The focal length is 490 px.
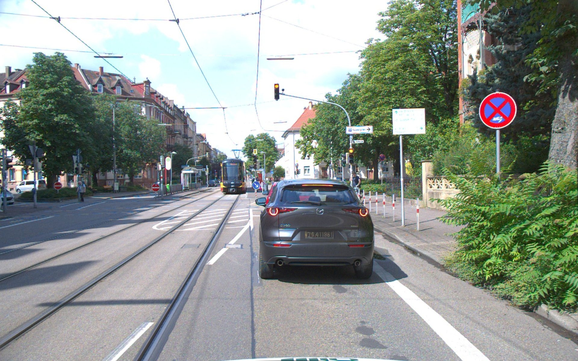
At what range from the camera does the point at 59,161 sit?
5024 cm

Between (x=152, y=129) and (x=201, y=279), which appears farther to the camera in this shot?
(x=152, y=129)

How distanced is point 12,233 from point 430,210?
610 inches

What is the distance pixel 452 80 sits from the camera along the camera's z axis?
120 ft

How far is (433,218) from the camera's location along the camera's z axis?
1689cm

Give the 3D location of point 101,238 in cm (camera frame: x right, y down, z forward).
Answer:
(-526, 158, 1329)

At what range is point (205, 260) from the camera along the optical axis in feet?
30.0

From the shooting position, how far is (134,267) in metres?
8.66

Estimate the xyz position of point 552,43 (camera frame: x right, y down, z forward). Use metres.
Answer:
(3.91, -1.94, 7.36)

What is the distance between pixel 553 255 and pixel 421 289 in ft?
5.90

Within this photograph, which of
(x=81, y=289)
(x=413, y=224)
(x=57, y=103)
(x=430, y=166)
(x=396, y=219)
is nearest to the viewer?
(x=81, y=289)

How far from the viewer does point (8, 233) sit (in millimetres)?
16224

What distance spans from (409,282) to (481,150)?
12.7 m

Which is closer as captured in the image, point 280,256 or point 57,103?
point 280,256

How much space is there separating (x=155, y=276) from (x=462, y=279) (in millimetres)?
4925

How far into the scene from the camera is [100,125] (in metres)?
55.5

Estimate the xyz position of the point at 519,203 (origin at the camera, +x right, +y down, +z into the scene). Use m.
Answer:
(3.13, 0.34, 6.76)

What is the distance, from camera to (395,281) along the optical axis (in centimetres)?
755

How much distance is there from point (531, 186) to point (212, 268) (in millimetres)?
5149

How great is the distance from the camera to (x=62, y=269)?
27.8 feet

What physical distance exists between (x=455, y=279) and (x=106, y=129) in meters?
51.4

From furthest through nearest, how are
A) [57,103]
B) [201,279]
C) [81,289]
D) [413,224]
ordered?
1. [57,103]
2. [413,224]
3. [201,279]
4. [81,289]
